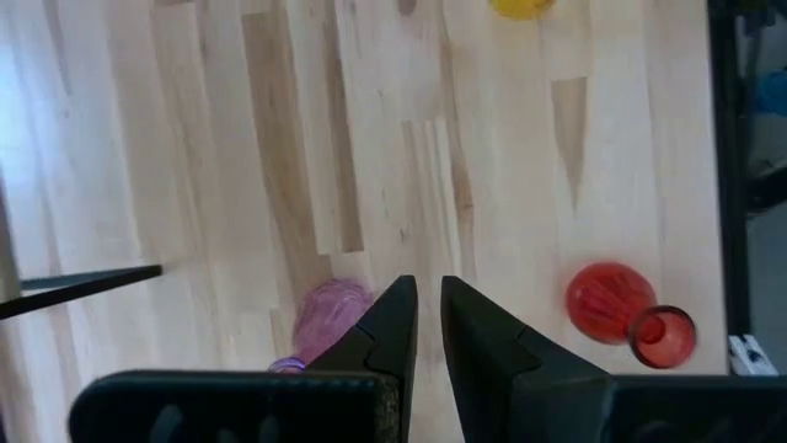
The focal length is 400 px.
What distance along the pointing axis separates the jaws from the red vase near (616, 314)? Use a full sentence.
Moving straight along its axis, the tool tip reaches the level of the red vase near (616, 314) after 0.179 m.
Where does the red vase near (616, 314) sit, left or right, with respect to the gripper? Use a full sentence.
With the gripper as reference, the red vase near (616, 314) sits to the right.
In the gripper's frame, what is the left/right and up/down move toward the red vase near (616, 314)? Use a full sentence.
Move the gripper 0.167 m to the right and 0.121 m down.
